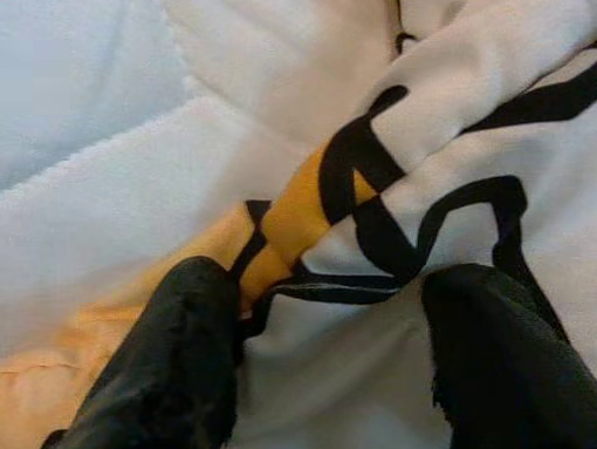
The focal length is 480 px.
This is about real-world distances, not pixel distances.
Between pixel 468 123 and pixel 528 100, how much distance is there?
1.0 centimetres

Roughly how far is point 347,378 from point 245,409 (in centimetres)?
2.2

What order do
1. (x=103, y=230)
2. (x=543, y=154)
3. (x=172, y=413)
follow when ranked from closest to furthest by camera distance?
1. (x=172, y=413)
2. (x=543, y=154)
3. (x=103, y=230)

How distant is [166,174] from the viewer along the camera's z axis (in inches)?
4.01

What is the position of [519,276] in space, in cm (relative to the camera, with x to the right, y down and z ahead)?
(4.3, 1.0, 9.3)

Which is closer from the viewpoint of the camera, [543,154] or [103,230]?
[543,154]

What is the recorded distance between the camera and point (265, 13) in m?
0.106

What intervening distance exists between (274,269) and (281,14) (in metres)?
0.057

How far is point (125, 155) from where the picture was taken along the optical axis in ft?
0.335

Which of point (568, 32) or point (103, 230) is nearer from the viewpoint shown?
point (568, 32)

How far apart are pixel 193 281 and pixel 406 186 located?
4.0cm

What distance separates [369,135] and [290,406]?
0.056 metres

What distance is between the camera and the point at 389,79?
8.7cm

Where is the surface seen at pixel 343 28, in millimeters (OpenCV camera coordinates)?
(10, -43, 107)

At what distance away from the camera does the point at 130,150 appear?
0.102 m

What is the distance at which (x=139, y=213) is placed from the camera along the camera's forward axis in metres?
0.102

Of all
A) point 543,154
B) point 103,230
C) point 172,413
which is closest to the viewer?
point 172,413

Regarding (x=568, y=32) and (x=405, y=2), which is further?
(x=405, y=2)

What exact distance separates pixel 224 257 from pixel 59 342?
0.037 m

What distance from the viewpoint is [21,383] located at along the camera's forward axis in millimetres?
88

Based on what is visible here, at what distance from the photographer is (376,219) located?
7.8 centimetres

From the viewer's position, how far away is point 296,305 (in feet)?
0.273

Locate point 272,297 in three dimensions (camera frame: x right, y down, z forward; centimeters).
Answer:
(-0.5, 1.3, 8.5)
